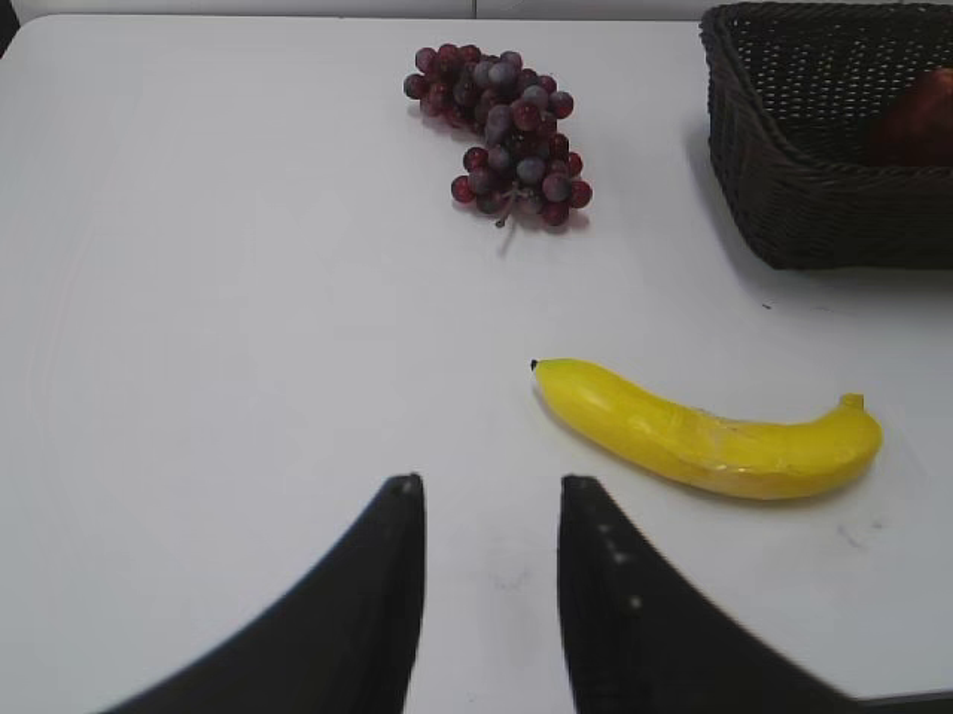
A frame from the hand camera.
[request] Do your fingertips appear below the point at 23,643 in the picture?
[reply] No.
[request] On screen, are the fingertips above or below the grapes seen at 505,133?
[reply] In the picture, the fingertips are below the grapes seen at 505,133.
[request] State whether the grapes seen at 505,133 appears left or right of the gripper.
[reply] Easy: right.
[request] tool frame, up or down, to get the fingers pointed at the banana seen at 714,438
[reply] It's down.
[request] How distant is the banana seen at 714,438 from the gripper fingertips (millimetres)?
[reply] That's about 234 mm.
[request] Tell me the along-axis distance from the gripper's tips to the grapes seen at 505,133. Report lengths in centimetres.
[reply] I'd say 34.8 cm.
